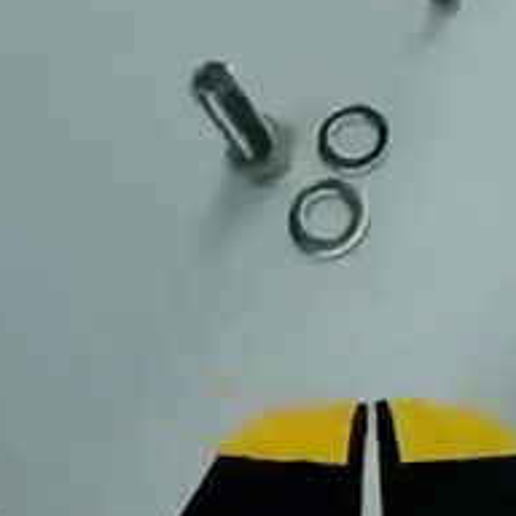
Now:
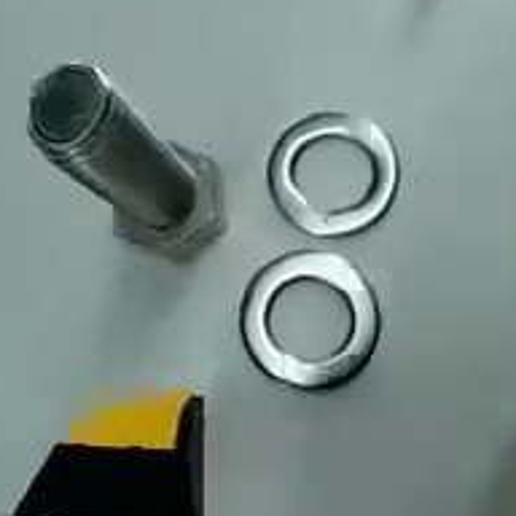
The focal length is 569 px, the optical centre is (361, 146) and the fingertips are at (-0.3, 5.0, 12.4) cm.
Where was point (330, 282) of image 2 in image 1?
[345, 196]
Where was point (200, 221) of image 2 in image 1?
[273, 162]
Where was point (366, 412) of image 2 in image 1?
[354, 274]
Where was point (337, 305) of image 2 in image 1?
[346, 209]
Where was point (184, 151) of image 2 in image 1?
[270, 120]
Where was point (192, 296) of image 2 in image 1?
[264, 203]
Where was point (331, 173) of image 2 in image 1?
[355, 137]
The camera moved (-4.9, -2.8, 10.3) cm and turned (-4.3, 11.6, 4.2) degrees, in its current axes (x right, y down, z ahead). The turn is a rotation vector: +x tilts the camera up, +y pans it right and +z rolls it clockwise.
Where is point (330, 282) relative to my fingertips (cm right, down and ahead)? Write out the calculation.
Match in image 1: (345, 196)
Lens distortion: small
With the camera's turn undone = (345, 196) rotated by (4.3, -11.6, -4.2) degrees = (230, 159)
Disparity in y = 159 - 282 = -123 px
Pixels from centre = 159 - 146 = 13 px
Depth = (focal length * move down - pixels from centre * move ahead) / disparity = (569 * (-2.8) - 13 * 10.3) / (-123) = (-1593.2 - 133.9) / (-123) = -1727.1 / (-123) = 14.0 cm
Right of the camera = (x - centre x) * depth / focal length = (330 - 361) * 14.0 / 569 = -0.8 cm
Down from the camera = (y - centre y) * depth / focal length = (282 - 146) * 14.0 / 569 = 3.3 cm
From the fingertips = (right, down, depth) - fingertips = (-0.8, 3.3, 14.0) - (-0.3, 5.0, 12.4) = (-0.5, -1.7, 1.6) cm
Between the fingers? no
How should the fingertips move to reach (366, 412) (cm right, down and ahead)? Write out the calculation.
Match in image 1: (354, 274)
Lens distortion: too large to triangulate
Depth by eye ~ 13.3 cm
Right of the camera ~ 0.1 cm
Down from the camera ~ 6.8 cm
From the fingertips = (right, down, depth) - fingertips = (0.1, 6.8, 13.3) - (-0.3, 5.0, 12.4) = (0.4, 1.8, 0.9) cm
Between the fingers? maybe
